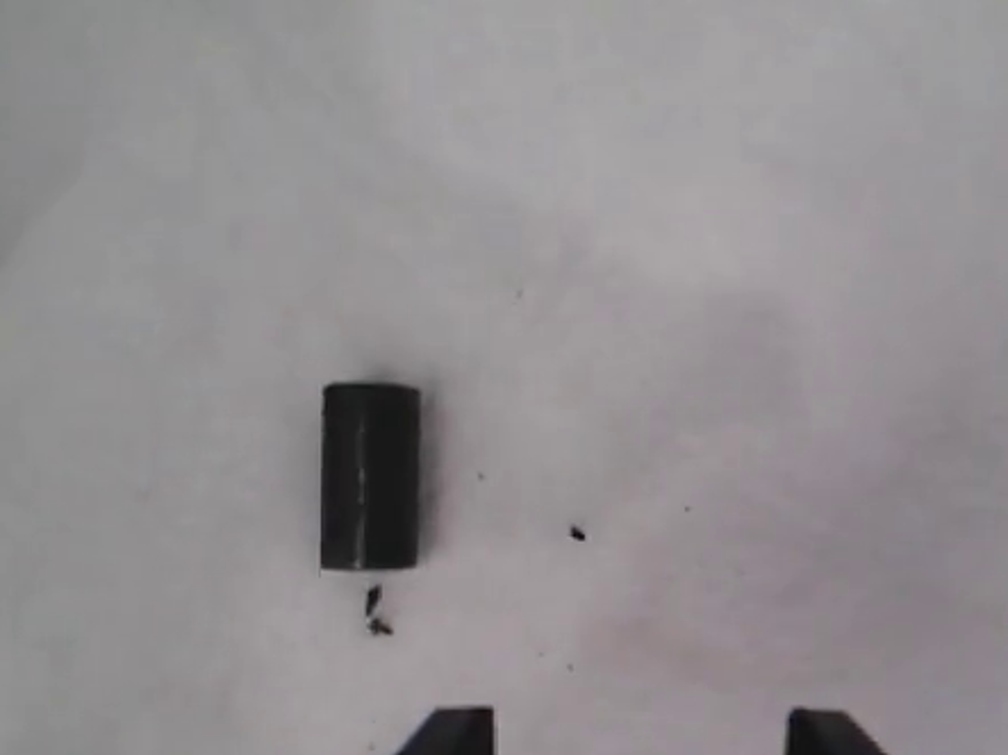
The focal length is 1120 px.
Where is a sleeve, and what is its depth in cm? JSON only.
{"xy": [369, 474], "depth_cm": 22.6}
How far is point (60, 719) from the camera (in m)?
0.251
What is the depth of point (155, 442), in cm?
26.4
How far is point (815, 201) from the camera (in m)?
0.296
